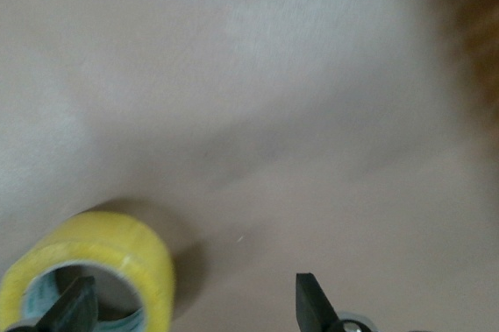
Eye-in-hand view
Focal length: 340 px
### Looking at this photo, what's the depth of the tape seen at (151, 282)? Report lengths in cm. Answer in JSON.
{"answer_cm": 21.0}

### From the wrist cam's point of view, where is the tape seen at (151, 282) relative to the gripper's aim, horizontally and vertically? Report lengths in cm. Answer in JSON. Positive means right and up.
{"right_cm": -3.2, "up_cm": -2.4}

